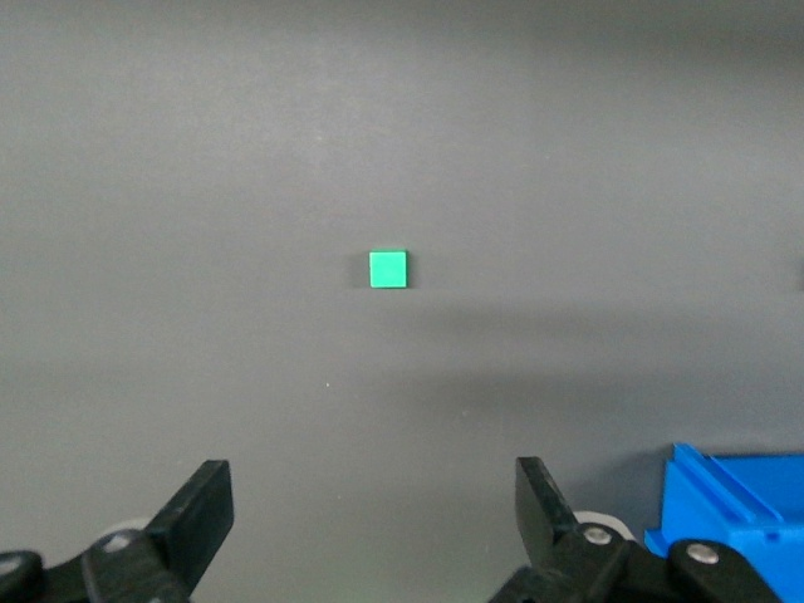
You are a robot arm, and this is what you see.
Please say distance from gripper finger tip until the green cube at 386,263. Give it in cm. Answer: 35.8 cm
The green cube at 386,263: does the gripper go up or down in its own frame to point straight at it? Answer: up
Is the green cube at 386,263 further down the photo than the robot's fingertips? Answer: no
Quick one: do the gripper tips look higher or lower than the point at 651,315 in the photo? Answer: lower
